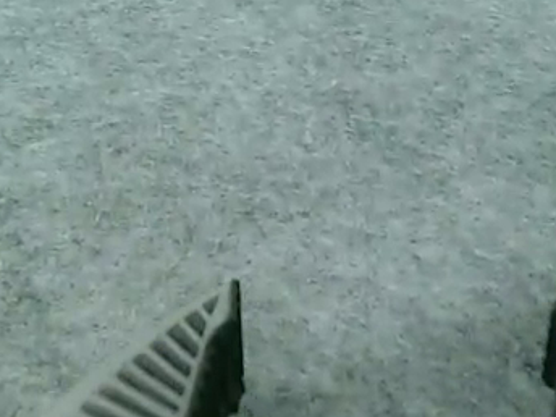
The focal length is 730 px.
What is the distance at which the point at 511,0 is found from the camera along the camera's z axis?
0.459m

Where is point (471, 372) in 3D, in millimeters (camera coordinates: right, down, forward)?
(70, 59, 262)

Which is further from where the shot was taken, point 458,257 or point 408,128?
point 408,128

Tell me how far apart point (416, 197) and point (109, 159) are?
0.133 m

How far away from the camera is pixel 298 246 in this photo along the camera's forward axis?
0.291 metres

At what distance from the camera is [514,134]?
1.190 ft

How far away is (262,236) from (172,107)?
0.279 feet

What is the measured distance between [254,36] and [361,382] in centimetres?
20.7

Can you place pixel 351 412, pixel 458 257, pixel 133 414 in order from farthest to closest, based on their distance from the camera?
pixel 458 257 > pixel 351 412 > pixel 133 414

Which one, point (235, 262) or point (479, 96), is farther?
point (479, 96)

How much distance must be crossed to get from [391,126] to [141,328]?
0.532 feet

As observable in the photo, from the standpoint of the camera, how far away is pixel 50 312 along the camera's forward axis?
0.255 meters

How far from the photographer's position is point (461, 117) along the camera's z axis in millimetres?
366

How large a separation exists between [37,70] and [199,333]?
260mm

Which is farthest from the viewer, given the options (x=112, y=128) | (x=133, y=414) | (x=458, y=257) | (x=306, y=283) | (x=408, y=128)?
(x=408, y=128)

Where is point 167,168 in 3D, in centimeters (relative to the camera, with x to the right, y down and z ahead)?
(-4.7, -1.7, 31.0)

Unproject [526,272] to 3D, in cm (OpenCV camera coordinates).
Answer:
(10.3, 2.7, 29.9)

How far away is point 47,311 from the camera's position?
25.5 centimetres

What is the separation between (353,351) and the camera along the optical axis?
0.856 feet

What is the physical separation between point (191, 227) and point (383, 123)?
0.117 meters

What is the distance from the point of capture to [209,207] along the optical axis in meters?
0.298

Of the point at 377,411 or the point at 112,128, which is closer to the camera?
the point at 377,411

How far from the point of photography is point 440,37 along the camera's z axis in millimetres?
416
